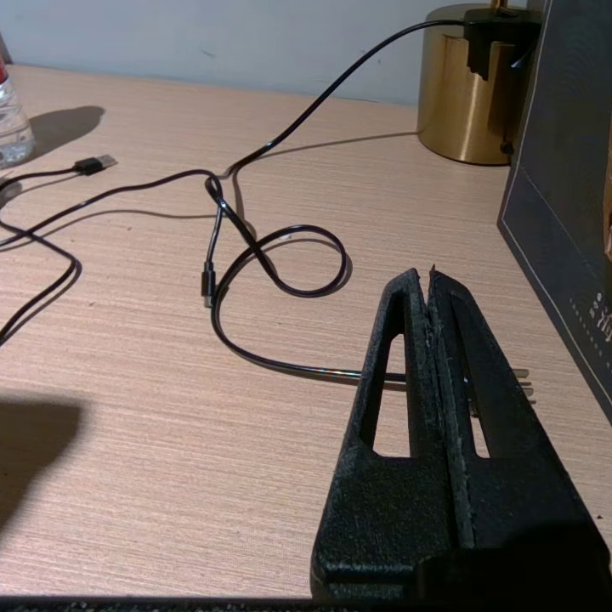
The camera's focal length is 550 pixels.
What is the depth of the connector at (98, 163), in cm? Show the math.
Physical size ≈ 3.3 cm
Edge pixels: (74, 170), (114, 159)
Size in pixels = √((114 − 74)² + (170 − 159)²) = 41 px
Distance = focal length × physical size / size in pixels = 550 × 3.3 / 41 = 44.3 cm
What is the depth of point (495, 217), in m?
0.423
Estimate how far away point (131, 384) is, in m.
0.295
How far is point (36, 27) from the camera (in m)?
0.624
